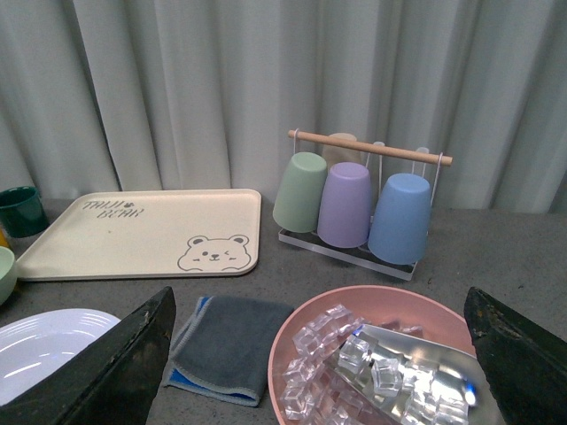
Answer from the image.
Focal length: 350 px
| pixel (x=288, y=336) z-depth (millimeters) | 327 |
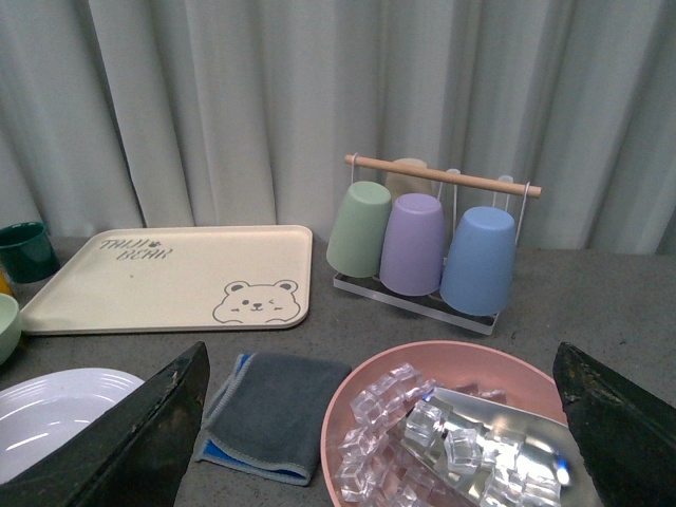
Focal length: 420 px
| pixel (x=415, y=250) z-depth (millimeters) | 482 |
